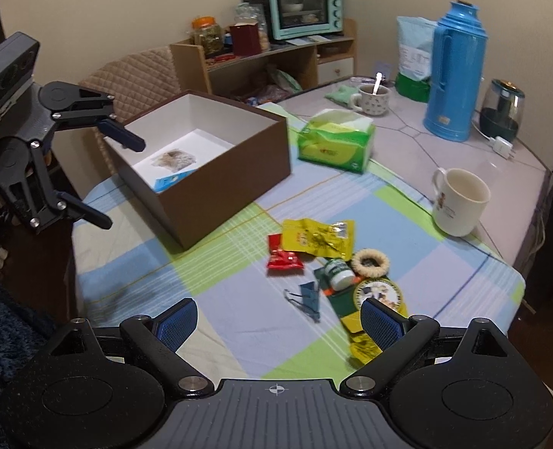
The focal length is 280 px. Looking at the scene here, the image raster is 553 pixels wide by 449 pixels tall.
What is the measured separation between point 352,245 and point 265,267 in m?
0.129

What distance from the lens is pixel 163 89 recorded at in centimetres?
107.0

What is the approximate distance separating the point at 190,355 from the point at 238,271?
5.36 inches

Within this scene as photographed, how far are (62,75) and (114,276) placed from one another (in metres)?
1.176

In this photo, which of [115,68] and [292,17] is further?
[292,17]

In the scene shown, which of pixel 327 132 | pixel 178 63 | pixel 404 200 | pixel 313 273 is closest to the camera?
pixel 313 273

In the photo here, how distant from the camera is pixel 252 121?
0.525m

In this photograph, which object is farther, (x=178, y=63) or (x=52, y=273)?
(x=52, y=273)

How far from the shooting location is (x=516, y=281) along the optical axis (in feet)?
1.052

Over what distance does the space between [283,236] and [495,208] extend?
0.419 meters

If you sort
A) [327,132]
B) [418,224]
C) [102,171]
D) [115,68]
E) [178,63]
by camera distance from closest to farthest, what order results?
[418,224] → [327,132] → [115,68] → [178,63] → [102,171]

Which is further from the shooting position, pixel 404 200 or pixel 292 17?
pixel 292 17

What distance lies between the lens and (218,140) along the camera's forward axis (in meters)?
0.652

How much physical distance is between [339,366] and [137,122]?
63.1 centimetres

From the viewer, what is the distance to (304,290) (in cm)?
32.9

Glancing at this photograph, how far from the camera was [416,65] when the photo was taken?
2.250 ft

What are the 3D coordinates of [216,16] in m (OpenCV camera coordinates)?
(-0.313, -1.087, 1.171)

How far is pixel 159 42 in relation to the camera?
3.613 ft

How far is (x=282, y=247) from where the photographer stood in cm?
39.0

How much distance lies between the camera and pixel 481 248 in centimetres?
37.2

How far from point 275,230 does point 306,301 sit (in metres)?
0.141

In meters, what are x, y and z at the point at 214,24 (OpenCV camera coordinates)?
(-0.294, -0.951, 1.086)

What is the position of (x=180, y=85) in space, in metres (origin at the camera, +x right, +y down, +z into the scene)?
(-0.451, -0.664, 1.185)
